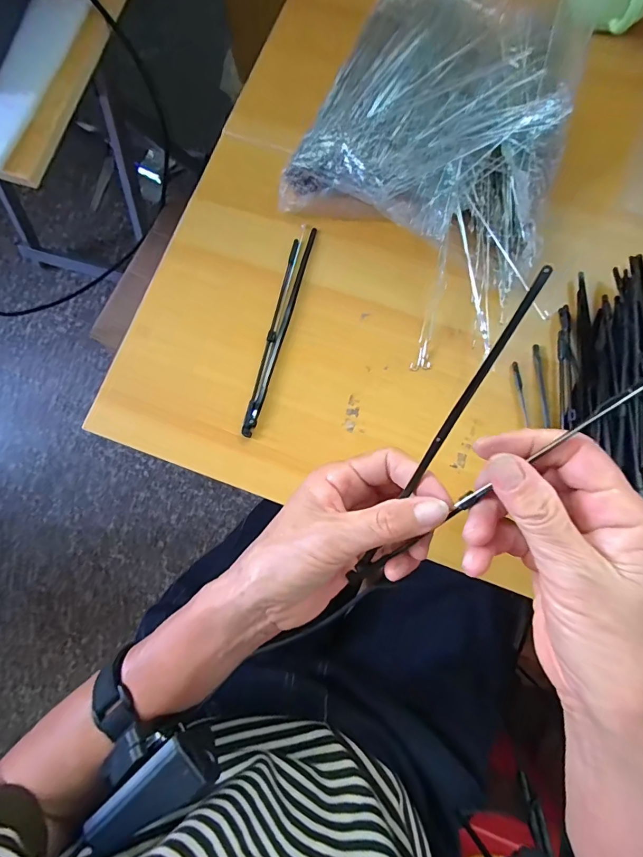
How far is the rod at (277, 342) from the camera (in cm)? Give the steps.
Edge pixels: (311, 228), (247, 438)
True size: about 18.2 cm
Size in pixels = sqrt((311 - 247)^2 + (438 - 228)^2) = 220 px
Focal length: about 410 px
Distance = focal length * true size / size in pixels = 410 * 18.2 / 220 = 33.9 cm
